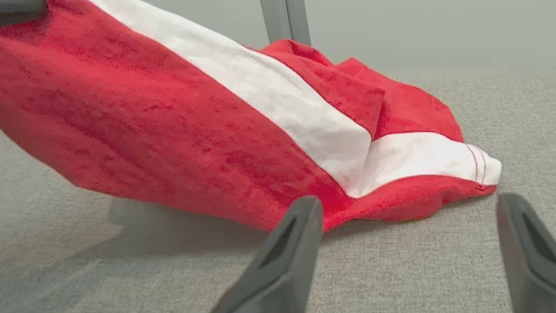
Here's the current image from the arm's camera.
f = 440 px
real distance the spot at (18, 156) to the spot at (162, 46) ... 23.3 centimetres
distance camera to the spot at (25, 186) ... 34.9 centimetres
farther target (the spot at (131, 283), the spot at (335, 36)) ... the spot at (335, 36)
measured depth of the spot at (228, 214) ... 23.0 centimetres
depth of the spot at (162, 46) ... 21.1 centimetres
closer to viewer the spot at (216, 71) vs the spot at (18, 156) ... the spot at (216, 71)
